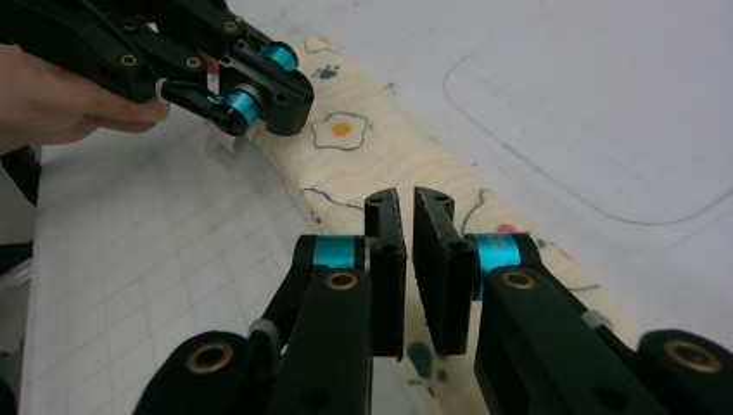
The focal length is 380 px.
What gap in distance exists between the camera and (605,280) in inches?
5.48

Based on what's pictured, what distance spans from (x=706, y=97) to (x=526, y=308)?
0.587 feet

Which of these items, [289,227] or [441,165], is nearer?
[441,165]

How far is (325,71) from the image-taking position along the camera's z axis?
0.227m

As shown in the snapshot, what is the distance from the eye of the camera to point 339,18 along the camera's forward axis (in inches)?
11.86

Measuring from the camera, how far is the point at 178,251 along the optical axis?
212mm

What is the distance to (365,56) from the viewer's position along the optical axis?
0.261 metres

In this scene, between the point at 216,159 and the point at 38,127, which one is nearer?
the point at 38,127

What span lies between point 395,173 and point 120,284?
0.169m

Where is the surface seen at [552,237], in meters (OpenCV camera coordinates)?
(0.077, 0.013, 0.154)

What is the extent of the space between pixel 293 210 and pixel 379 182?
2.28 inches

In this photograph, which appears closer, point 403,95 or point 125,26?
point 125,26

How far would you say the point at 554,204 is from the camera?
0.162 meters

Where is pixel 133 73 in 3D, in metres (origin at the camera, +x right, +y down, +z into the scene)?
(-0.089, -0.051, 0.143)

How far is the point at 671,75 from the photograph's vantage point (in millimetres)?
180

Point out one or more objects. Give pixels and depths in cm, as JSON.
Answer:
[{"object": "cloth", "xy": [381, 156], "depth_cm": 17.8}]

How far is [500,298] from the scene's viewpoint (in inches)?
2.51

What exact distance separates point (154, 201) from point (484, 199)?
208mm
